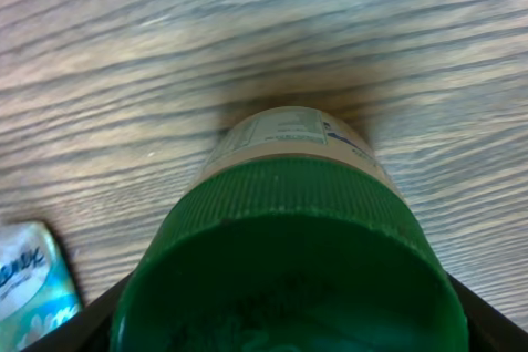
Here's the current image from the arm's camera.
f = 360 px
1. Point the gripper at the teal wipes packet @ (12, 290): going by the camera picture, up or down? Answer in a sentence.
To point straight at the teal wipes packet @ (12, 290), the robot's hand shifts in its camera picture down.
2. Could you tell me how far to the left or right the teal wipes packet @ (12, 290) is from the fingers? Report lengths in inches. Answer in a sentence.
The horizontal offset in the image from the tool tip to the teal wipes packet @ (12, 290) is 4 in left.
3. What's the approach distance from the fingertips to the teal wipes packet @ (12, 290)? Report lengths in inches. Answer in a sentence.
The remaining forward travel before the fingers are even with the teal wipes packet @ (12, 290) is 1 in.
